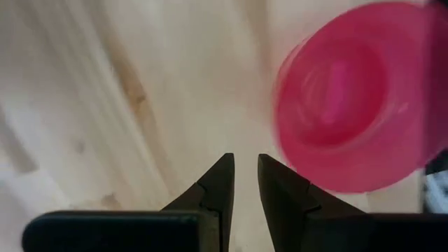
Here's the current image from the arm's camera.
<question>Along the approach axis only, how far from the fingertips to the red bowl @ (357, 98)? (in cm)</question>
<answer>8.3 centimetres</answer>
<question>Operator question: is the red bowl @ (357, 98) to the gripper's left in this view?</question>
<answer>no</answer>
